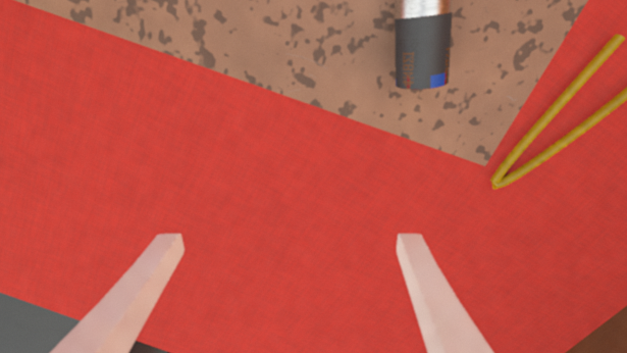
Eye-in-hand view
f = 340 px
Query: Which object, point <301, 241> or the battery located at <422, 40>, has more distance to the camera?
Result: point <301, 241>
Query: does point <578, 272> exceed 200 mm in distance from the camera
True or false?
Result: True.
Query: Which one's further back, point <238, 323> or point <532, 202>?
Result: point <238, 323>
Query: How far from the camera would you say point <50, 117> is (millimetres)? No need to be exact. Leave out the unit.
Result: 252
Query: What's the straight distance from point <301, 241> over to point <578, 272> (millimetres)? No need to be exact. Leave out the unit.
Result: 257
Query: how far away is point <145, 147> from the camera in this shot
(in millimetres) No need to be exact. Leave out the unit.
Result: 262
